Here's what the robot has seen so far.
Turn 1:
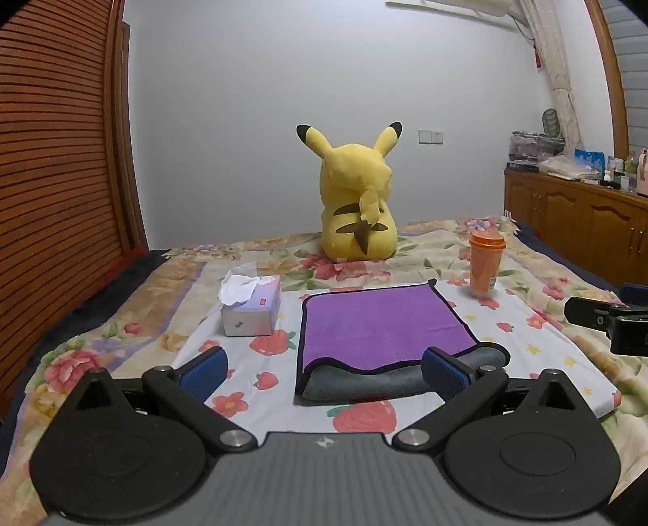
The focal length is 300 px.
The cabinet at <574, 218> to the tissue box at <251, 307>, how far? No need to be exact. 1636 mm
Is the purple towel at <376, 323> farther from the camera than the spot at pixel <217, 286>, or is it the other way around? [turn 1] the spot at pixel <217, 286>
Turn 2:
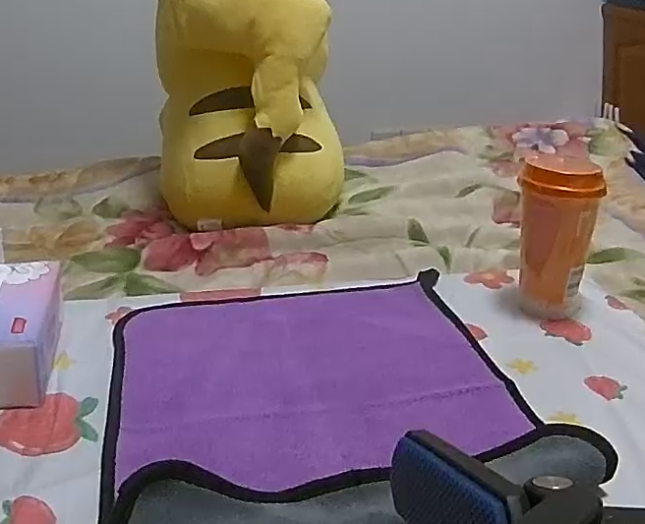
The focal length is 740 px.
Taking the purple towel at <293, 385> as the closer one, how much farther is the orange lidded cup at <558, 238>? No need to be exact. 88 mm
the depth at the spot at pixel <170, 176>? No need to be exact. 901 mm
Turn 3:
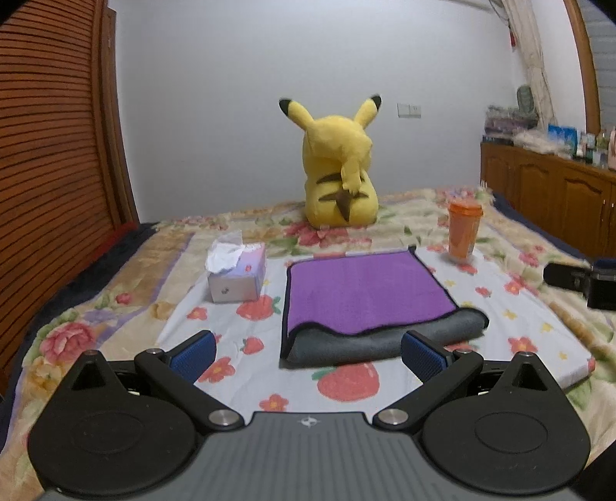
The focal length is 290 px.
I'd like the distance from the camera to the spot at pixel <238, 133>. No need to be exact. 1684 mm
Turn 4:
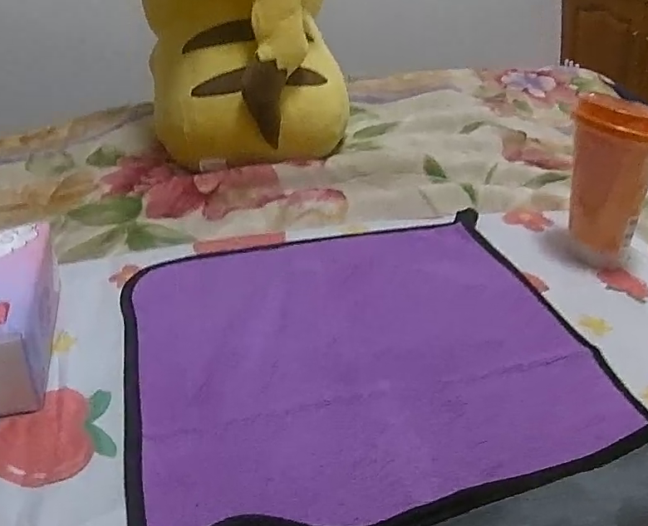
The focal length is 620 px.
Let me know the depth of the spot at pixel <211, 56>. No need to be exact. 661 mm
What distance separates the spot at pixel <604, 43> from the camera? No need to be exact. 1687 mm
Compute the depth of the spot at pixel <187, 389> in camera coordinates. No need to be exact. 334 mm
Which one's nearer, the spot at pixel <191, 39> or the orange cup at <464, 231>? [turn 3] the orange cup at <464, 231>
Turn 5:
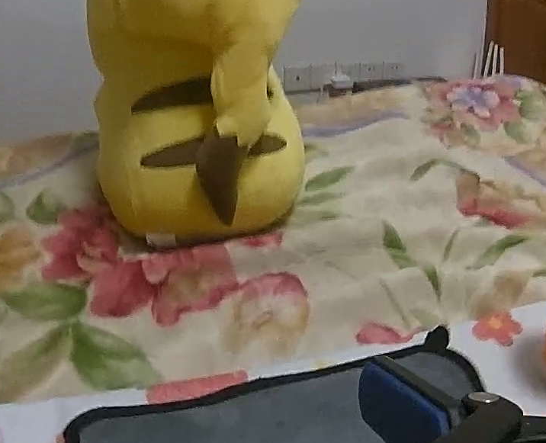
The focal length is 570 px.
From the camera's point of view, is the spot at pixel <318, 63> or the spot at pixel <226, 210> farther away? the spot at pixel <318, 63>
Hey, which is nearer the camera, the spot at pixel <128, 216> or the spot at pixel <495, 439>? the spot at pixel <495, 439>
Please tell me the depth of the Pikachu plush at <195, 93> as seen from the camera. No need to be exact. 546 mm
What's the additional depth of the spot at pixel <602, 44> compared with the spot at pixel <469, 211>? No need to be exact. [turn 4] 1149 mm
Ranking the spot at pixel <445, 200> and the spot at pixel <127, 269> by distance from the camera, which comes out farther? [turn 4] the spot at pixel <445, 200>
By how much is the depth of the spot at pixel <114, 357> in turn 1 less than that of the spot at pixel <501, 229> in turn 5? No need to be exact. 217 mm
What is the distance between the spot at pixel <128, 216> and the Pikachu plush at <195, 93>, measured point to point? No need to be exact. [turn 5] 151 mm
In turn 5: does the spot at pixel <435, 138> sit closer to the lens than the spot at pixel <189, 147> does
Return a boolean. false
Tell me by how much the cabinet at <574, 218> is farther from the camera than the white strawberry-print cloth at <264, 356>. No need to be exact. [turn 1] 712 mm
